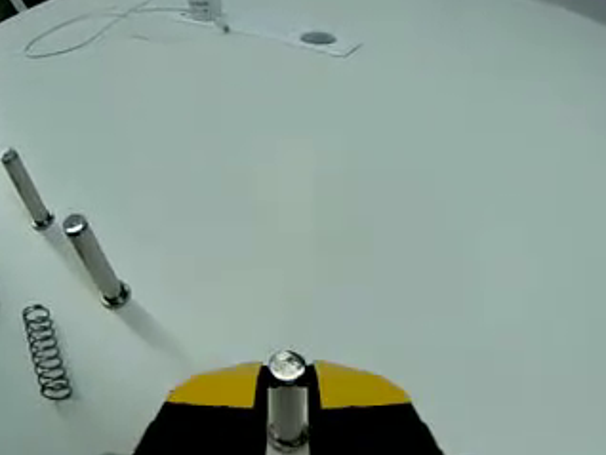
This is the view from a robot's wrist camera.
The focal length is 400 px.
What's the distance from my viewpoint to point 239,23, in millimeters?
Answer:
454 mm.
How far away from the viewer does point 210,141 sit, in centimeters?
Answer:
28.4 cm.
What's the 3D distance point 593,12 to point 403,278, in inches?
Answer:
77.2 in.
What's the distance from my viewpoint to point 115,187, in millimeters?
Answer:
250 mm.
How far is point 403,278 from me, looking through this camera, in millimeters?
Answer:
206 mm.
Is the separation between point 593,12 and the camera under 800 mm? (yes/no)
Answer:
No.
